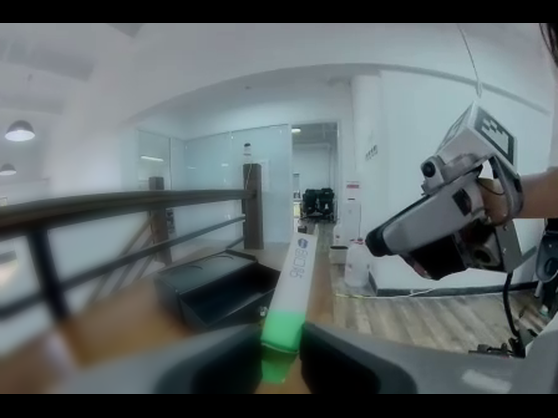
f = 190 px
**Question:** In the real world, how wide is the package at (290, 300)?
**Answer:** around 2.1 centimetres

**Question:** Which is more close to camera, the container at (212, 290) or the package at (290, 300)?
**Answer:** the package

